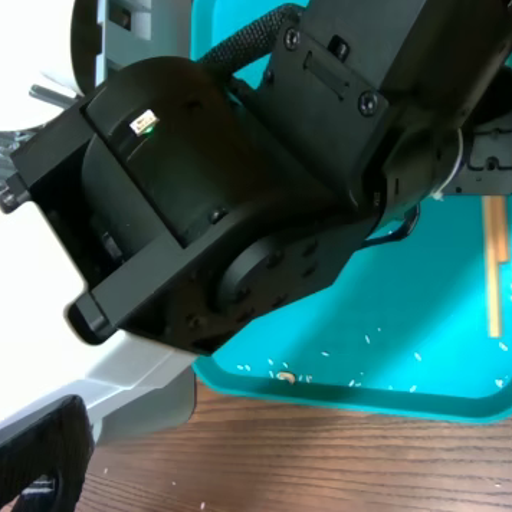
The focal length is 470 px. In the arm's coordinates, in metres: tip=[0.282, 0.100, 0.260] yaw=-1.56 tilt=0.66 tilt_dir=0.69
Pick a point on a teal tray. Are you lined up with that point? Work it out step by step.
Teal tray: pixel (387, 348)
Spot straight below the gripper: (474, 324)
Error right in the picture ≈ -0.065 m
Error up in the picture ≈ -0.021 m
Picture right, in the arm's axes = (cos(yaw), sin(yaw)) = (cos(-1.56), sin(-1.56)) = (0.011, -1.000)
Picture up, in the arm's axes = (-sin(yaw), cos(yaw)) = (1.000, 0.011)
Move = error right × picture right + error up × picture up = -0.065 × (0.011, -1.000) + (-0.021) × (1.000, 0.011) = (-0.022, 0.065) m
Target = tip + move = (0.282, 0.100) + (-0.022, 0.065) = (0.260, 0.165) m
Length of the move = √((-0.022)² + 0.065²) = 0.069 m
Lined up (within 0.02 m)? 0.069 ≥ 0.02, so no
